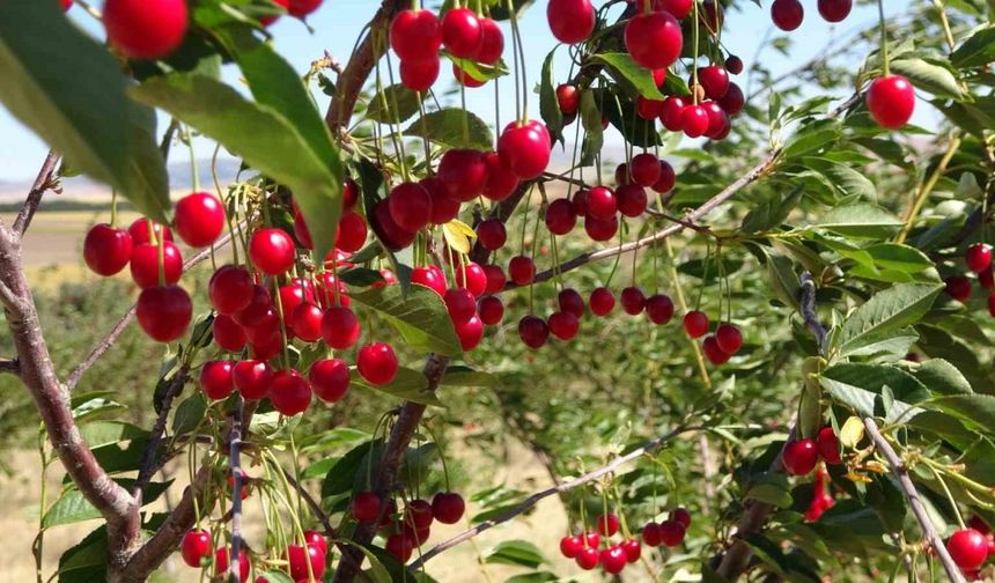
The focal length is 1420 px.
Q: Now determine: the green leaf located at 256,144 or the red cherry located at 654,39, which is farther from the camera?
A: red cherry
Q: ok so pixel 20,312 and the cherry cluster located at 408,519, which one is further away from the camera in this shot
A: cherry cluster located at 408,519
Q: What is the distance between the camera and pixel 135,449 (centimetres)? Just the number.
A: 72.2
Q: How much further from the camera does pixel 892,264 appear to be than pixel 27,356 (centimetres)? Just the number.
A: 16.2
